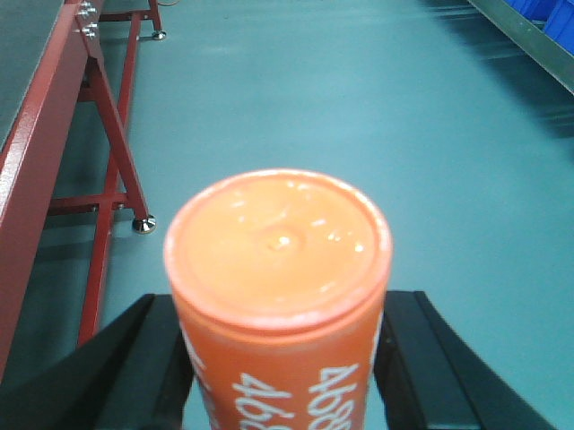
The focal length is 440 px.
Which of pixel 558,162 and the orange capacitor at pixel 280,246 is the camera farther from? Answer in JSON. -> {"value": "pixel 558,162"}
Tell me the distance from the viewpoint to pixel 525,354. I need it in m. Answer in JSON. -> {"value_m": 1.24}
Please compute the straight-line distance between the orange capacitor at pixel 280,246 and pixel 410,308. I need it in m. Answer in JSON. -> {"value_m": 0.04}
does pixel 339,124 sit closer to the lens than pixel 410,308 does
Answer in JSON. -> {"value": false}
